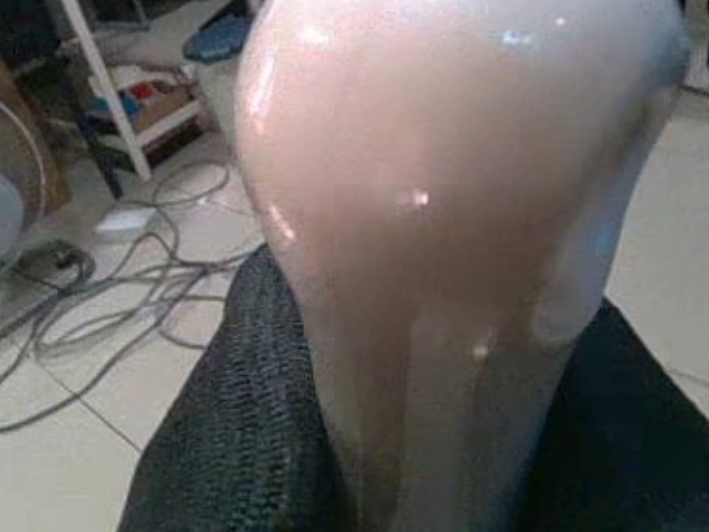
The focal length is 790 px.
Question: How much deeper does pixel (25,346) sit in the image than pixel (225,481) in centimeters?
Answer: About 135.2 centimeters

Question: How far off is pixel (141,289) from whoever took this picture in centimeters?
Answer: About 147.8 centimeters

Question: What's the distance to pixel (248,321) from the camera position in centimeters?
Answer: About 6.8 centimeters

Question: Quick one: depth of pixel (281,327) in centimeters?
Answer: About 6.6 centimeters

Question: Between pixel (87,352) and pixel (337,425), what's closest to the camera?
Answer: Pixel (337,425)

